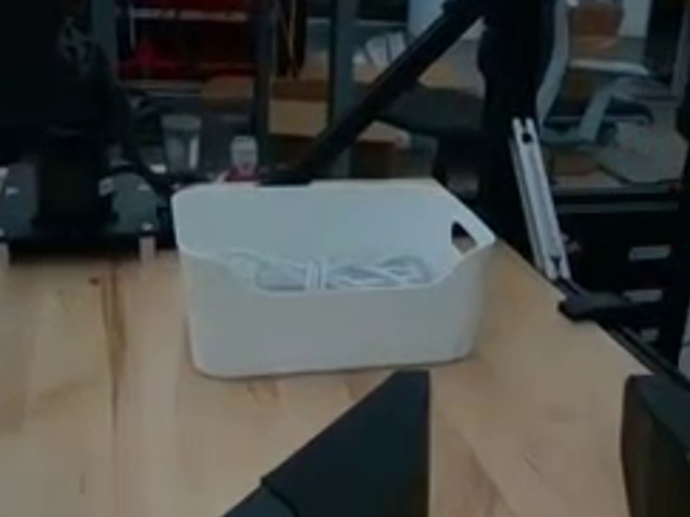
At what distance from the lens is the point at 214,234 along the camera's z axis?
0.667 meters

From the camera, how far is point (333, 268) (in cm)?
69.5

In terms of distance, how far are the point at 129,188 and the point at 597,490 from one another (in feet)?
1.639

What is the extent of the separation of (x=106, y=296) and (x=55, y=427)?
0.585ft

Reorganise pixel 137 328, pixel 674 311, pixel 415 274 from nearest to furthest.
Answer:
pixel 137 328 → pixel 415 274 → pixel 674 311

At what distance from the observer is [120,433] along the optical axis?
1.671 feet

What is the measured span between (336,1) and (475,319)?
179.0cm

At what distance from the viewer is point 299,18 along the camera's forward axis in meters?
3.586

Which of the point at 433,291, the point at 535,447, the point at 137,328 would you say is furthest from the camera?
the point at 137,328

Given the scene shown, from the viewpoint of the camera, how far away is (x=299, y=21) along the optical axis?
359.0 centimetres

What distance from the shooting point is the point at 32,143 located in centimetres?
73.6

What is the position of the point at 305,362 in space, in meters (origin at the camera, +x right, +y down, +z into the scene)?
(-0.023, 0.064, 0.574)

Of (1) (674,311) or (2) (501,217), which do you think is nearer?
(2) (501,217)

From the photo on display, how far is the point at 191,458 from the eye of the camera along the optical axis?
0.486m

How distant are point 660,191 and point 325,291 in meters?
0.465

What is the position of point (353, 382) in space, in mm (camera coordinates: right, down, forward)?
(7, 76, 569)

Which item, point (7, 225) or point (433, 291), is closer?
point (433, 291)

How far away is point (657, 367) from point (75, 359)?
372 mm

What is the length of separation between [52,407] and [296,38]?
3196 millimetres

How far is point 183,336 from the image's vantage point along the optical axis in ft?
2.047

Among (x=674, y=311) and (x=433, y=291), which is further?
(x=674, y=311)

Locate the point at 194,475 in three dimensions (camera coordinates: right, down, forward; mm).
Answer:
(-74, 109, 472)

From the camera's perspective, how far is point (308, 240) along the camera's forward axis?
0.686 metres
